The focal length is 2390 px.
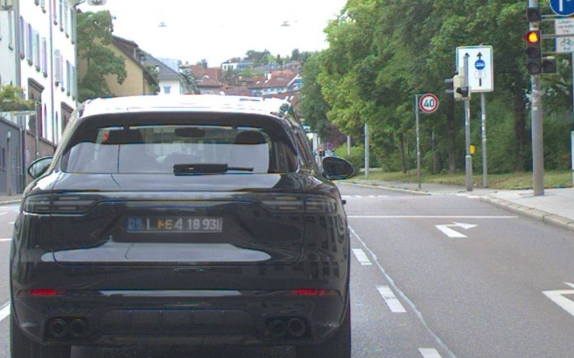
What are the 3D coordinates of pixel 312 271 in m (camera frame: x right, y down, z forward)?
(0.14, 0.49, 12.77)

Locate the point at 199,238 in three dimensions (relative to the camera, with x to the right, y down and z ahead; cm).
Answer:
(-47, 32, 1298)

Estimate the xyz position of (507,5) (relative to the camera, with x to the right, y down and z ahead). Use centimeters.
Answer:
(616, -480, 6675)

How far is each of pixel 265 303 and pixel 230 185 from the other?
665 millimetres

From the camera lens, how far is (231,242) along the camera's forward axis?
42.3ft

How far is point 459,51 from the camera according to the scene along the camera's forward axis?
2674 inches

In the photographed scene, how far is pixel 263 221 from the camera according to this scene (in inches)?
509

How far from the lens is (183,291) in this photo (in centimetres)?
1287

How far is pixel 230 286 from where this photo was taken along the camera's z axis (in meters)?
12.9

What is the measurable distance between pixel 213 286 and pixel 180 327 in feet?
0.93

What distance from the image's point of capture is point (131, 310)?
510 inches

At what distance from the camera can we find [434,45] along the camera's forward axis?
3145 inches

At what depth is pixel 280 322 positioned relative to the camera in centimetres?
1274

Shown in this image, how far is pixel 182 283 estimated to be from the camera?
12.8m
